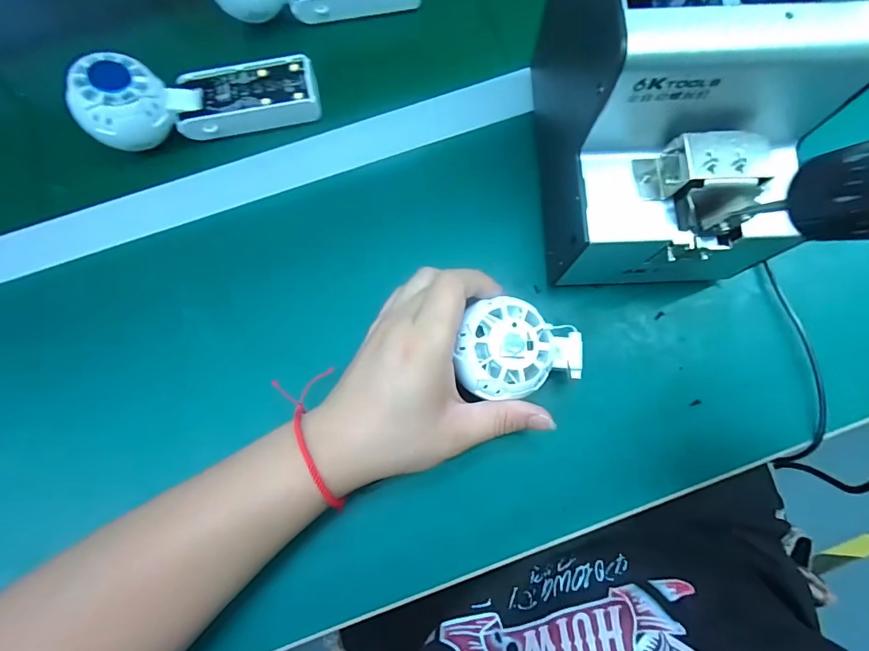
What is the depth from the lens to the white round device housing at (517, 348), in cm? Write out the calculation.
Opposite edges: (453, 353), (582, 353)
Physical size across the line of sight ≈ 7.7 cm
Apparent size = 582 - 453 = 129 px
Focal length ≈ 430 px
Distance = focal length * physical size / apparent size = 430 * 7.7 / 129 = 25.7 cm
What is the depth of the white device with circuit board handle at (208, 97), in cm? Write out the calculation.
Opposite edges: (65, 100), (321, 105)
Physical size across the line of sight ≈ 19.6 cm
Apparent size = sqrt((321 - 65)^2 + (105 - 100)^2) = 256 px
Distance = focal length * physical size / apparent size = 430 * 19.6 / 256 = 32.9 cm
